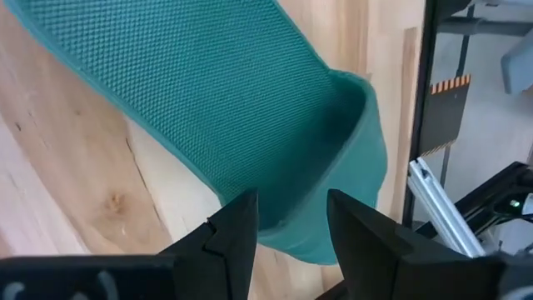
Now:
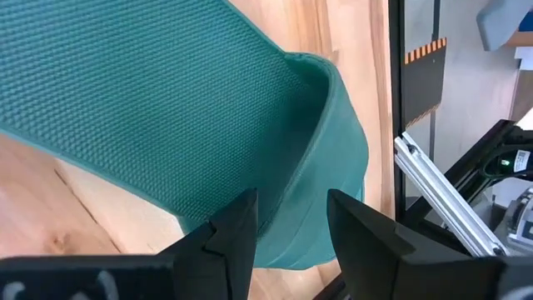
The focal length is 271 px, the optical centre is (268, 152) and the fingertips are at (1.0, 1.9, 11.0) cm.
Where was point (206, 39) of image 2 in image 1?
[269, 49]
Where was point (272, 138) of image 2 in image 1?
[306, 140]
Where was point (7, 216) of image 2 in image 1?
[84, 170]
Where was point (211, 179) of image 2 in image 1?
[249, 168]
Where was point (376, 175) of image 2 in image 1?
[388, 194]
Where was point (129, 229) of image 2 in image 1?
[172, 199]
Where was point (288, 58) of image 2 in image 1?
[331, 74]
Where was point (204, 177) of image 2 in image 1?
[244, 165]
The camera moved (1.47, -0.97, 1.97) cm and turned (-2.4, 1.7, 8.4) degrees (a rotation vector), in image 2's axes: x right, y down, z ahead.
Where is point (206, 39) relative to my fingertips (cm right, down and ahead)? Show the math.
Match in image 1: (269, 49)
Lens distortion: small
With the camera's turn undone = (269, 49) rotated by (2.4, -1.7, -8.4) degrees = (245, 37)
Shift in x = 245 - 206 = 39 px
Pixels from centre = 245 - 268 = -23 px
Depth = (focal length * move right - pixels from centre * move ahead) / shift = (271 * 1.47 - (-23) * 1.97) / 39 = (398.37 - (-45.31)) / 39 = 443.68 / 39 = 11.4 cm
Right of the camera = (x - centre x) * depth / focal length = (206 - 268) * 11.4 / 271 = -2.6 cm
Down from the camera = (y - centre y) * depth / focal length = (39 - 152) * 11.4 / 271 = -4.8 cm
Offset = (right, down, depth) - fingertips = (-2.6, -4.8, 11.4) - (1.0, 1.9, 11.0) = (-3.6, -6.7, 0.4) cm
Between the fingers? no
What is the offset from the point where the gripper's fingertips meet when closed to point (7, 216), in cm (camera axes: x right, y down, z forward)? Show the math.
Match in image 1: (84, 170)
Lens distortion: small
With the camera's turn undone = (84, 170) rotated by (2.4, -1.7, -8.4) degrees = (77, 187)
Shift in x = 77 - 7 = 70 px
Pixels from centre = 77 - 268 = -191 px
Depth = (focal length * move right - pixels from centre * move ahead) / shift = (271 * 1.47 - (-191) * 1.97) / 70 = (398.37 - (-376.27)) / 70 = 774.64 / 70 = 11.1 cm
Right of the camera = (x - centre x) * depth / focal length = (7 - 268) * 11.1 / 271 = -10.7 cm
Down from the camera = (y - centre y) * depth / focal length = (216 - 152) * 11.1 / 271 = 2.6 cm
Offset = (right, down, depth) - fingertips = (-10.7, 2.6, 11.1) - (1.0, 1.9, 11.0) = (-11.7, 0.7, 0.1) cm
Between the fingers? no
